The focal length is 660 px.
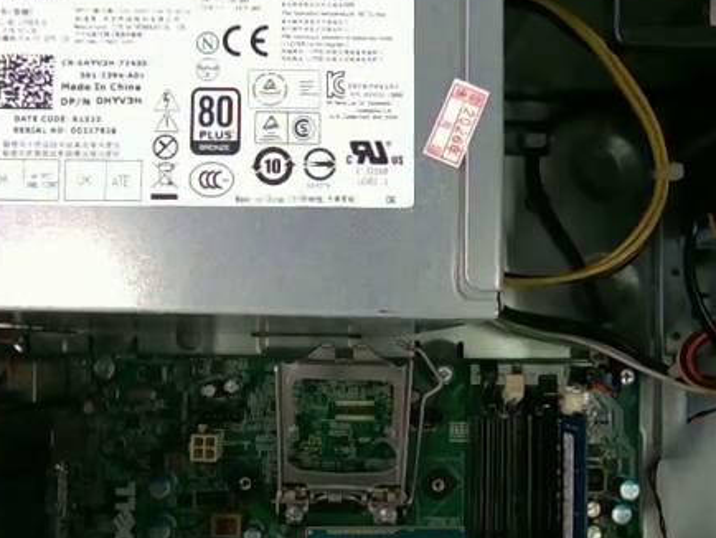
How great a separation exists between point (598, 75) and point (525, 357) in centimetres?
11.0

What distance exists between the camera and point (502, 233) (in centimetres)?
11.9

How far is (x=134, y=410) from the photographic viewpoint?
249 mm

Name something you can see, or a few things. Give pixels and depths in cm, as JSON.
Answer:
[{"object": "socket", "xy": [343, 426], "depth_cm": 25.1}]

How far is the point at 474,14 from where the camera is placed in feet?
0.40

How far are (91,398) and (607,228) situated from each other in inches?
8.65

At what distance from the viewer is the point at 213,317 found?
4.71 inches

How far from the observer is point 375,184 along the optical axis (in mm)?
118

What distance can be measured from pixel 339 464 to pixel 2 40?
18.3cm

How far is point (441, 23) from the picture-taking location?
0.12m

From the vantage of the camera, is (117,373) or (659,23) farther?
(117,373)

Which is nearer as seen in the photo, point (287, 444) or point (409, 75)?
point (409, 75)

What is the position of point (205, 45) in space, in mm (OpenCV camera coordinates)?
(-27, -40, 120)

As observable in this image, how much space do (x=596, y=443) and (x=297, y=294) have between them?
0.607ft

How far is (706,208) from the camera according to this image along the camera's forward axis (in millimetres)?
239

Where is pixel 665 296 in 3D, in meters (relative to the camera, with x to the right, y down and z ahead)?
(0.126, 0.011, 0.268)

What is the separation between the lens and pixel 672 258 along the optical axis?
10.59 inches

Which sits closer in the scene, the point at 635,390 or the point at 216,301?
the point at 216,301
